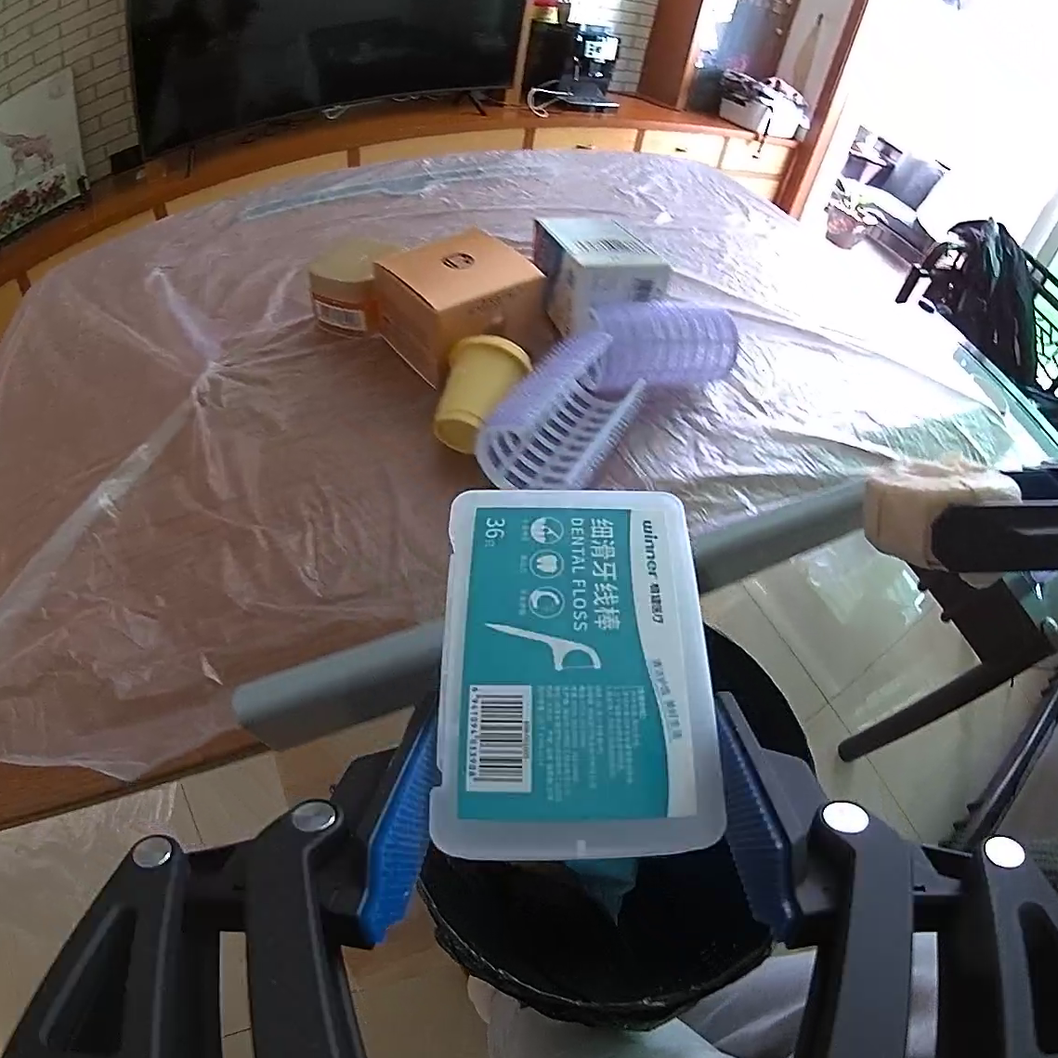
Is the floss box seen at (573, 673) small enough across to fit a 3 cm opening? no
